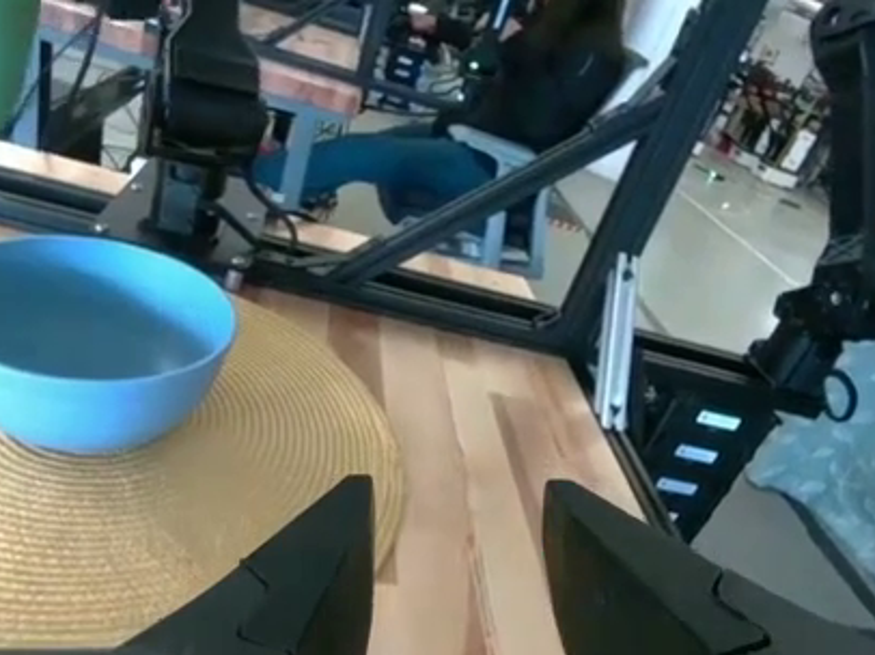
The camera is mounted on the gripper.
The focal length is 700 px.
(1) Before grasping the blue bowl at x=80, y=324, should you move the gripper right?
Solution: no
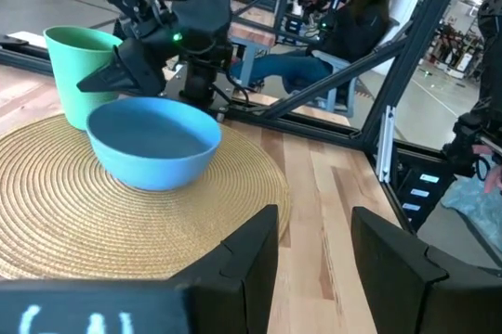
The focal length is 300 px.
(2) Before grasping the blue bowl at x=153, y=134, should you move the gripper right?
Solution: no
